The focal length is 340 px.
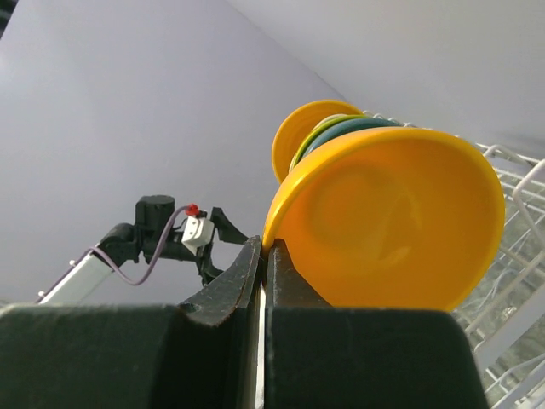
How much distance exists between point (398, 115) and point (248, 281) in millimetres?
683

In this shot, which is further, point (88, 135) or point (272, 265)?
point (88, 135)

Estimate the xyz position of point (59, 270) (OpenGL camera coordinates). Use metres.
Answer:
(-0.632, -0.195, -0.953)

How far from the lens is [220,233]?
0.69m

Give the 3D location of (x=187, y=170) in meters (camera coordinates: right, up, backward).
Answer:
(-0.250, 0.087, -0.917)

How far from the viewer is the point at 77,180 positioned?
34.75 inches

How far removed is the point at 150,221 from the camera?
24.25 inches

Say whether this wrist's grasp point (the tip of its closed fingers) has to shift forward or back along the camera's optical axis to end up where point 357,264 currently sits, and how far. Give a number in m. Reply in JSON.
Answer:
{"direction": "forward", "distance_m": 0.033}

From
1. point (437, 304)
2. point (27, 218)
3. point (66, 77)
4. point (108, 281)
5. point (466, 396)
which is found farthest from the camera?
point (108, 281)

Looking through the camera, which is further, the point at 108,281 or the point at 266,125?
the point at 108,281

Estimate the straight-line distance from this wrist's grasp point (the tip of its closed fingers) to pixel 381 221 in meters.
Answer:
0.07

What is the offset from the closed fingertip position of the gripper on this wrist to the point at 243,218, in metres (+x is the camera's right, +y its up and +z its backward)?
(-0.100, -0.028, -0.833)

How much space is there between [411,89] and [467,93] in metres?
0.12

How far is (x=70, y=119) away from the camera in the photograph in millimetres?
834

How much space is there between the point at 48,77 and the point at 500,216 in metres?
0.98

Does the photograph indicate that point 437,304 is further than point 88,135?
No

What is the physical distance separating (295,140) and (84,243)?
31.99 inches

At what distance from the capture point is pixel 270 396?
2.9cm

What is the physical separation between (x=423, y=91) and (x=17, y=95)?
0.91m

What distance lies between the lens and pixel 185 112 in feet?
2.85

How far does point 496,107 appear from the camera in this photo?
0.40 m

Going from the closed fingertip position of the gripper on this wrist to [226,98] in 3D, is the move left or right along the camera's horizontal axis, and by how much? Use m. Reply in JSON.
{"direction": "left", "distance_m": 0.131}

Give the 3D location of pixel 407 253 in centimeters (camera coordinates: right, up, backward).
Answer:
(6.7, -2.7, -17.5)

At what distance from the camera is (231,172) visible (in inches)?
36.87

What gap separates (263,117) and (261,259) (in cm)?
81.9

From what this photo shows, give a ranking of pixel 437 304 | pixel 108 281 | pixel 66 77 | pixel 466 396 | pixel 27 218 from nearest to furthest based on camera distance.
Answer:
pixel 466 396
pixel 437 304
pixel 66 77
pixel 27 218
pixel 108 281

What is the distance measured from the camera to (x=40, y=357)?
0.101 feet
